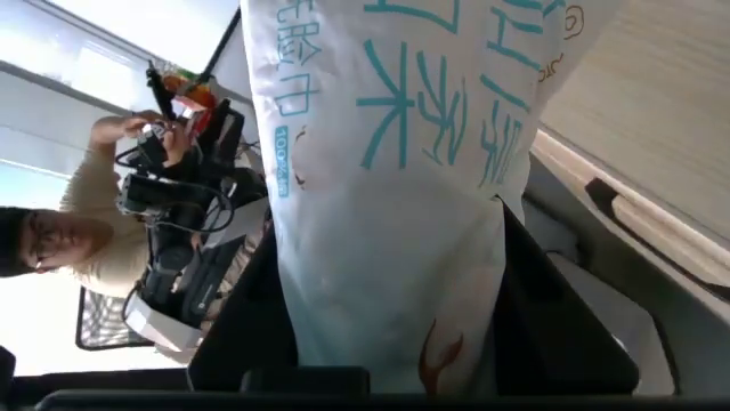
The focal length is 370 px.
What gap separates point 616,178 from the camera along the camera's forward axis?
0.215 meters

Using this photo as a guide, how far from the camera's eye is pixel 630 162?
8.28 inches

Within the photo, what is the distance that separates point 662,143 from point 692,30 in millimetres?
65

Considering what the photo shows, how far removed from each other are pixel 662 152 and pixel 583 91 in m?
0.061

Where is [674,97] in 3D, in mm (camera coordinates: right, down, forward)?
(172, -59, 202)

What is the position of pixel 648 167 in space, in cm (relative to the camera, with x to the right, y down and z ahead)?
(15.9, -2.1, 20.4)

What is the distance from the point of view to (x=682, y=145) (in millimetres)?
195

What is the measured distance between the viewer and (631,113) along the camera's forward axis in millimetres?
215

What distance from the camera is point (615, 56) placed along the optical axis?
0.229 metres

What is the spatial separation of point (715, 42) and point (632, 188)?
0.085 m

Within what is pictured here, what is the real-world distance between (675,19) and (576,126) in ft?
0.243

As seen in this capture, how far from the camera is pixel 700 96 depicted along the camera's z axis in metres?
0.194

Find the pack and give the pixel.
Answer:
(388, 160)

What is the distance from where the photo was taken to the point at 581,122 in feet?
0.769

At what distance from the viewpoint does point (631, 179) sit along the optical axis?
0.209m
